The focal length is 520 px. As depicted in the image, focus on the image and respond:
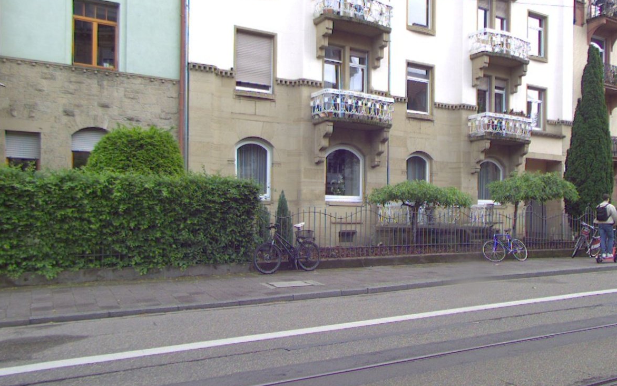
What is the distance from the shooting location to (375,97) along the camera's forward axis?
18986 mm

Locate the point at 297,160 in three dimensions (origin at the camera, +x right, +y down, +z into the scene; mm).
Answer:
(-384, -1109, 18573)

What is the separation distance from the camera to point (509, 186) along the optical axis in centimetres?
1764

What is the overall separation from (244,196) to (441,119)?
43.8 feet

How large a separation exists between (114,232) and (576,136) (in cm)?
1640

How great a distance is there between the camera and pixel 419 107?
72.4 ft

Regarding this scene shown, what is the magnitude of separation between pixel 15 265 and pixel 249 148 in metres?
10.2

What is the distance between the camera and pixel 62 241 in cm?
983

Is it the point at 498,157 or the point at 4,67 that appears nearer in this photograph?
the point at 4,67

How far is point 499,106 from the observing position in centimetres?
2395

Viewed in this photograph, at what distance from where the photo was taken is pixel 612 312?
7.35 meters

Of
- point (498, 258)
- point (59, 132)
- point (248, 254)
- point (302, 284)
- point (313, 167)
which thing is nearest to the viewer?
point (302, 284)

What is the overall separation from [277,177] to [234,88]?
10.8 feet

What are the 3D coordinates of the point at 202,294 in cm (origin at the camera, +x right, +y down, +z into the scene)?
(-176, 162, 871)

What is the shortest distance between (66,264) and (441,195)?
35.1ft

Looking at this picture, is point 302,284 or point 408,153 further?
point 408,153

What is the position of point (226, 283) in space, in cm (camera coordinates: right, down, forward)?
(-150, 161, 965)

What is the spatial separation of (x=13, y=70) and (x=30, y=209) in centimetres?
699

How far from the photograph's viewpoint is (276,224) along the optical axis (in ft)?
43.7

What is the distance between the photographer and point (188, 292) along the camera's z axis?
871 centimetres

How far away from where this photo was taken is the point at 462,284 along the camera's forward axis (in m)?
10.2

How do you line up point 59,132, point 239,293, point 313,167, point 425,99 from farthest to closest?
point 425,99 > point 313,167 > point 59,132 > point 239,293

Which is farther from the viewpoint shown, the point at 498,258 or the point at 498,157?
the point at 498,157
